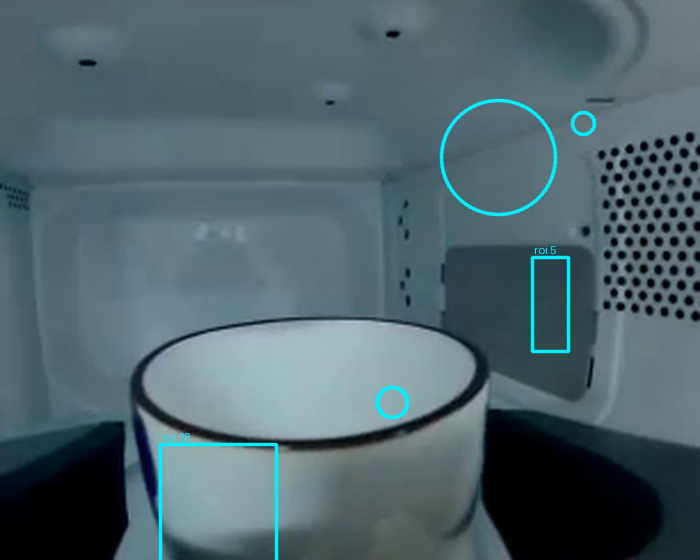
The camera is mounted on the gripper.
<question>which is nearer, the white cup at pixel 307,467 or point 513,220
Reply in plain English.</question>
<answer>The white cup at pixel 307,467 is closer.</answer>
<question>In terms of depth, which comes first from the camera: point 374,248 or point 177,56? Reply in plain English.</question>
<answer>Closer: point 177,56</answer>
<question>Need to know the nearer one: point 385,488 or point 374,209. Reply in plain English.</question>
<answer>point 385,488</answer>
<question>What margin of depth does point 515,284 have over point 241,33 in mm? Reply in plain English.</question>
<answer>Just about 78 millimeters.</answer>
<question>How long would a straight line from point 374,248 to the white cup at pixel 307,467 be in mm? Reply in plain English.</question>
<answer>They're about 253 millimeters apart.</answer>
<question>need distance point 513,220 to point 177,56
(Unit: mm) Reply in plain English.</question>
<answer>~181 millimeters</answer>
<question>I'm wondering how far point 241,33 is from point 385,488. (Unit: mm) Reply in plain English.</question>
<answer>It's about 150 millimeters.</answer>
